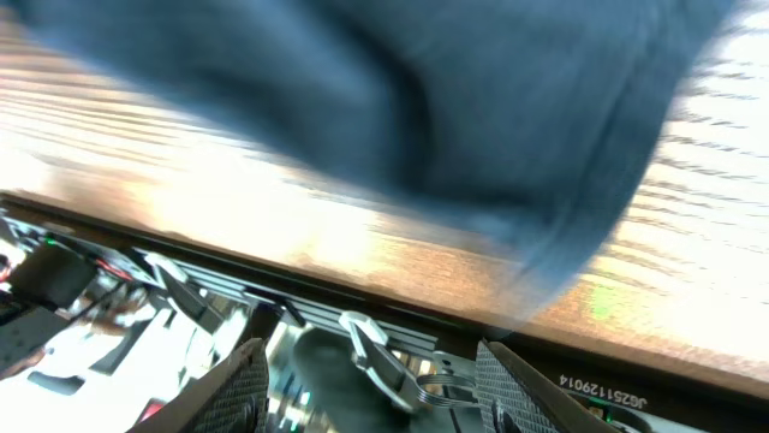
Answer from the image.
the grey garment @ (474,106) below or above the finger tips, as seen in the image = Above.
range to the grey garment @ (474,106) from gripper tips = 3 inches.
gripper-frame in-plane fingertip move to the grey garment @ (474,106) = 1 inch right and 2 inches up.
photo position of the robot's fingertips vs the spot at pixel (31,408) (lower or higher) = Higher.
